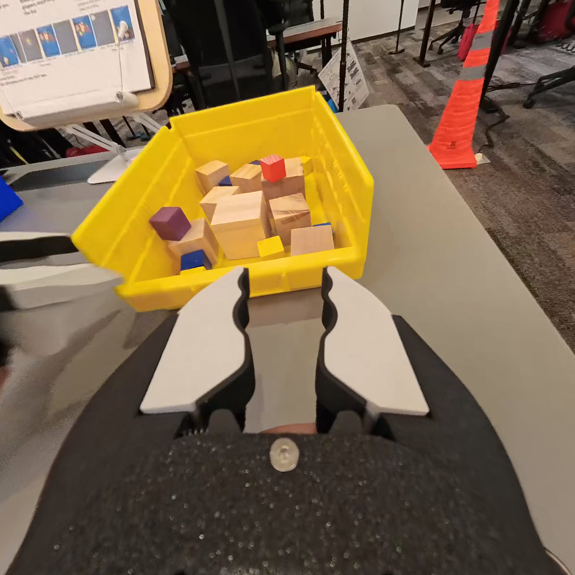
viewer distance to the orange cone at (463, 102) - 133.7 cm.
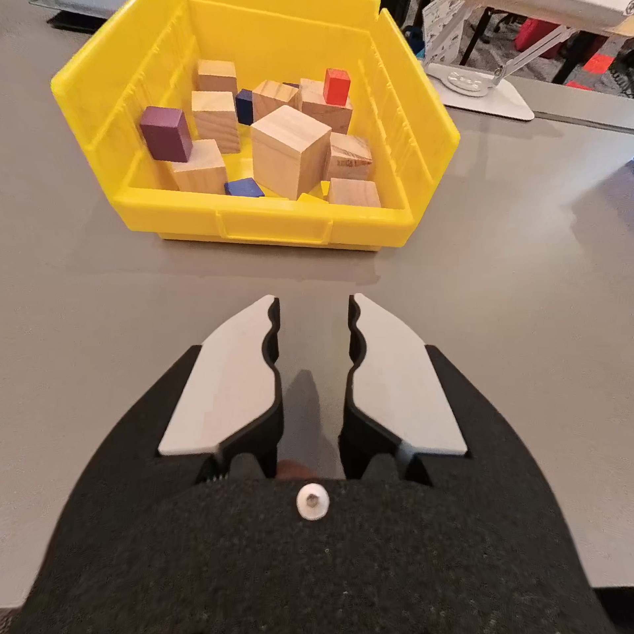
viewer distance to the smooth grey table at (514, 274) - 25.3 cm.
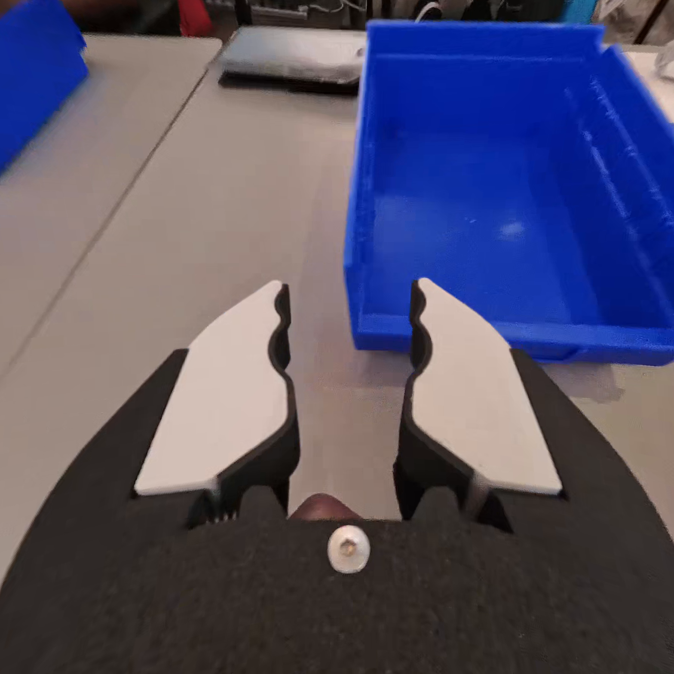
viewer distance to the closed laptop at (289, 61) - 40.1 cm.
